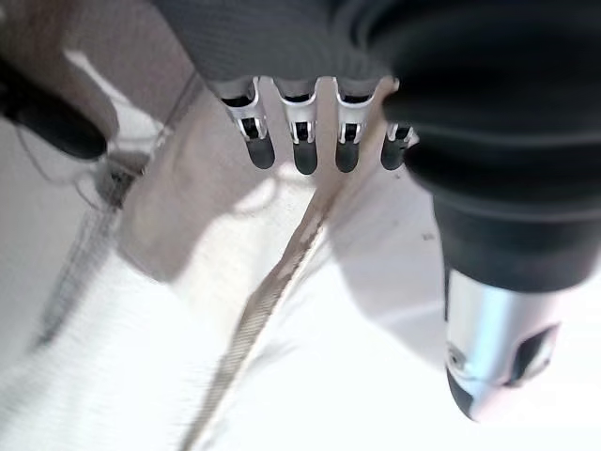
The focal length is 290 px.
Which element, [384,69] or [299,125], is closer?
[384,69]

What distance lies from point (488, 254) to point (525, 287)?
0.43 inches

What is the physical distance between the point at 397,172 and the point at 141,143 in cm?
53.8

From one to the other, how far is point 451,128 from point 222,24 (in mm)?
57

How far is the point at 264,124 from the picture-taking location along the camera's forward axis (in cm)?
15.5

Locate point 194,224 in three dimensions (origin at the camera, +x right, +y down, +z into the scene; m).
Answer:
(-0.130, -0.021, 0.341)

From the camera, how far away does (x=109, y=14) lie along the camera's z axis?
0.50 m

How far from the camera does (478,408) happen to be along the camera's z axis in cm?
9.3

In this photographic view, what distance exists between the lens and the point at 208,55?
3.15 inches

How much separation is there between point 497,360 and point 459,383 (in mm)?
19

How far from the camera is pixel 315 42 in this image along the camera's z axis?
0.07 metres

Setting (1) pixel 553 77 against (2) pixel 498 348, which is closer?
(1) pixel 553 77

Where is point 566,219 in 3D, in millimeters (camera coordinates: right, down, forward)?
(48, -4, 55)

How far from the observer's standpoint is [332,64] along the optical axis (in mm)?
71

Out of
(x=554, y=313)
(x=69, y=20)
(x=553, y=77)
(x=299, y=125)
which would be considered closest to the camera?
(x=553, y=77)

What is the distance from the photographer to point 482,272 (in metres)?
0.07

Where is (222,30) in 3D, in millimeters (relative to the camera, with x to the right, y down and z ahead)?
(-20, -50, 70)

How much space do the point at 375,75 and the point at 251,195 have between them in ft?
0.81

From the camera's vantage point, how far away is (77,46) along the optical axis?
527mm

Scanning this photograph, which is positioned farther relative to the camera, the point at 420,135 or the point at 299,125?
the point at 299,125

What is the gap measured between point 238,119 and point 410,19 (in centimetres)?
11.0

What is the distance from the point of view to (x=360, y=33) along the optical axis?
5.8 cm

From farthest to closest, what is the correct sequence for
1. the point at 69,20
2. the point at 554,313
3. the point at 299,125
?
1. the point at 69,20
2. the point at 299,125
3. the point at 554,313
